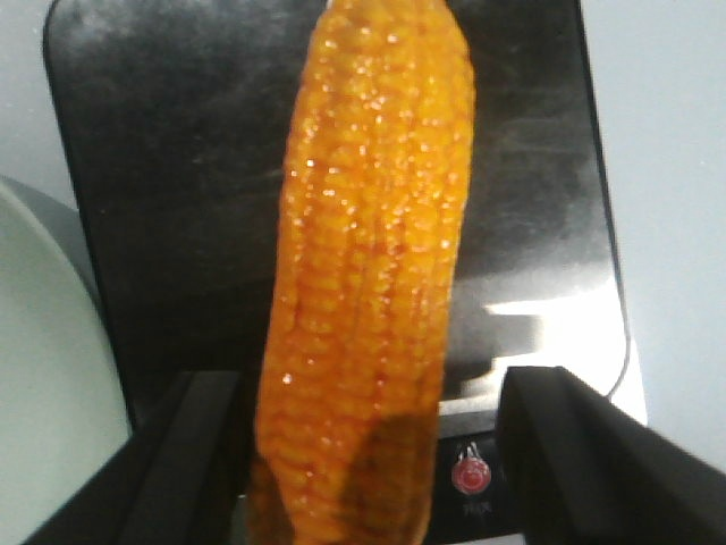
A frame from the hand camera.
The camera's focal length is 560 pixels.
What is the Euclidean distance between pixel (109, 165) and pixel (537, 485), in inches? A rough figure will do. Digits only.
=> 5
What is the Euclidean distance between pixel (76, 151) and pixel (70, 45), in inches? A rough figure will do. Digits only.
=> 1
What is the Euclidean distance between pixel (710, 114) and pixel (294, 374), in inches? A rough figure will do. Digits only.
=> 6
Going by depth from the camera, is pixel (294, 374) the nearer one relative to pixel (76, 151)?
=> yes
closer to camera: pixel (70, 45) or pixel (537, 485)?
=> pixel (537, 485)
